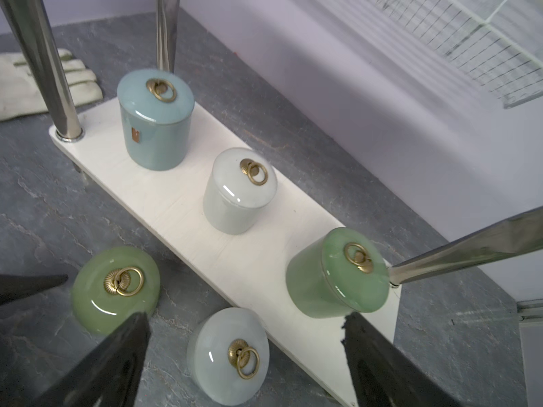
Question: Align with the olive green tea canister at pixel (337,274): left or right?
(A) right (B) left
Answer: A

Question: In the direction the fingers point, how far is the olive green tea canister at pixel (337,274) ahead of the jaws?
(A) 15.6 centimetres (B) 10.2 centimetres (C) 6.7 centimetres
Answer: B

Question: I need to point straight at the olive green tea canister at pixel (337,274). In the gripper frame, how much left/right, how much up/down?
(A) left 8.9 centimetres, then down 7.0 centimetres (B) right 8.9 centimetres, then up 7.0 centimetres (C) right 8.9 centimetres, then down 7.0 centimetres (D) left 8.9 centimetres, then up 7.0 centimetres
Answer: C

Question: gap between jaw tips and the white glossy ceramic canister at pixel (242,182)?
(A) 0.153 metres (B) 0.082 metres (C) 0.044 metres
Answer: A

